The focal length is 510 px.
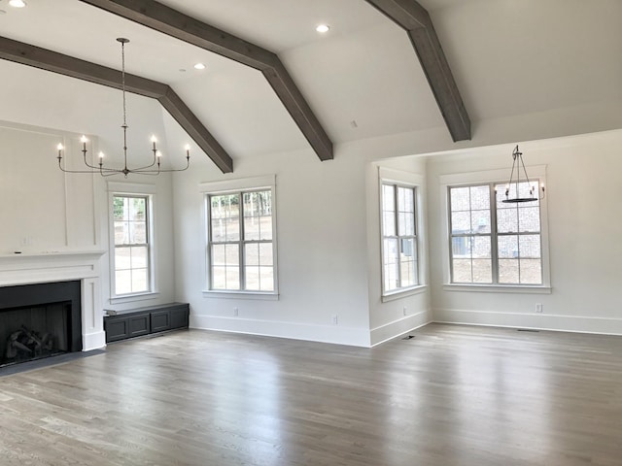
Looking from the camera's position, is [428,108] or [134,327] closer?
[428,108]

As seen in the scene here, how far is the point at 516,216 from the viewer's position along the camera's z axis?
25.3 feet

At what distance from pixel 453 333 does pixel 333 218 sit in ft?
7.98

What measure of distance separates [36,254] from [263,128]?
333cm

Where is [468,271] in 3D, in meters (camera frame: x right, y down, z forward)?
(2.53, 0.61, 8.13)

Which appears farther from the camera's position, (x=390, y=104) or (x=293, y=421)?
(x=390, y=104)

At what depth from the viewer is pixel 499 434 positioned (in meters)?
3.62

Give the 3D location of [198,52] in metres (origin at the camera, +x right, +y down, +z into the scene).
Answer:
(-1.29, -2.07, 5.83)

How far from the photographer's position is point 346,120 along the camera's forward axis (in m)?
6.56

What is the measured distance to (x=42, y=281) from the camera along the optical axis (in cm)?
635

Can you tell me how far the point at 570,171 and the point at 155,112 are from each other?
19.7 ft

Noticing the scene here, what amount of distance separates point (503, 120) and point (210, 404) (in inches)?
174

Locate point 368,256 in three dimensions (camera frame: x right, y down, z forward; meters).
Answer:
(0.76, 0.31, 6.69)

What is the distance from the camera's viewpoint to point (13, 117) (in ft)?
20.2

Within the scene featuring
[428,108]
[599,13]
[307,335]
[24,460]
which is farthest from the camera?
[307,335]

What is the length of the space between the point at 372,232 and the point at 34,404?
168 inches

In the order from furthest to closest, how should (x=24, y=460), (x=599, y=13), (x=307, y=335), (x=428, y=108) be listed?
(x=307, y=335)
(x=428, y=108)
(x=599, y=13)
(x=24, y=460)

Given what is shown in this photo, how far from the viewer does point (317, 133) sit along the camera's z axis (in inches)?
265

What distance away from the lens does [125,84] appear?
6.39 m

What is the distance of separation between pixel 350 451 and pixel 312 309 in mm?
3790

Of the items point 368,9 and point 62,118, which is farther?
point 62,118

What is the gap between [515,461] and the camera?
10.4 feet

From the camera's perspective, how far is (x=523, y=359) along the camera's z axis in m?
5.72
